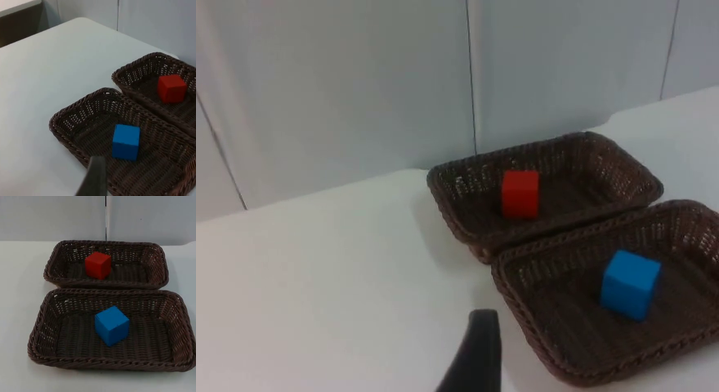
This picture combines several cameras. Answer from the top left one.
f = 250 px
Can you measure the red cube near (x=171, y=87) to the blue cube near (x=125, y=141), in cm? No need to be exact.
approximately 20 centimetres
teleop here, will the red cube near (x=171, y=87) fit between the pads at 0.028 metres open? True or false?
false
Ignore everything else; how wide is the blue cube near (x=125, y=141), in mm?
approximately 51 millimetres
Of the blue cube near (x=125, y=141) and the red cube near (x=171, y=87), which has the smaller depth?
the blue cube
